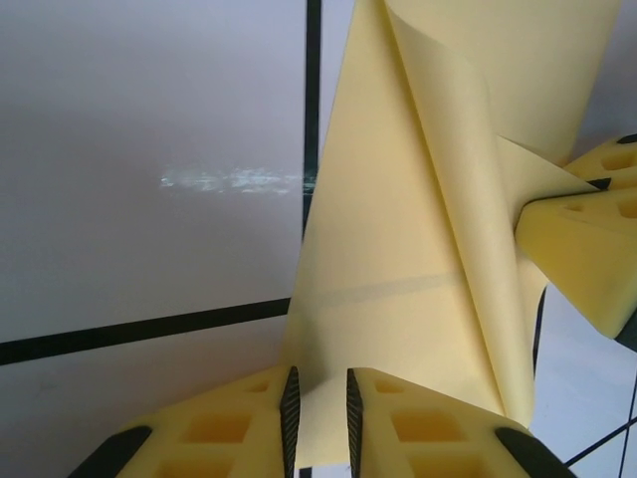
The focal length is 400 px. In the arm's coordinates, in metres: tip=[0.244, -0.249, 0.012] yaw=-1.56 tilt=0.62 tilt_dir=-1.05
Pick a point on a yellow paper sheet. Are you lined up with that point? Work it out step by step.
Yellow paper sheet: at (416, 289)
Going straight down, the gripper lands at: (311, 375)
Gap right in the picture ~ 0.034 m
Gap up in the picture ~ 0.017 m
Picture right, in the arm's axes = (cos(yaw), sin(yaw)) = (cos(-1.56), sin(-1.56)) = (0.011, -1.000)
Picture up, in the arm's axes = (-sin(yaw), cos(yaw)) = (1.000, 0.011)
Move = gap right * picture right + gap up * picture up = 0.034 * (0.011, -1.000) + 0.017 * (1.000, 0.011) = (0.017, -0.034) m
New position = tip + move = (0.244, -0.249) + (0.017, -0.034) = (0.261, -0.283) m
Length of the move = sqrt(0.017**2 + (-0.034)**2) = 0.038 m
Lined up (within 0.02 m)? 0.038 >= 0.02, so no
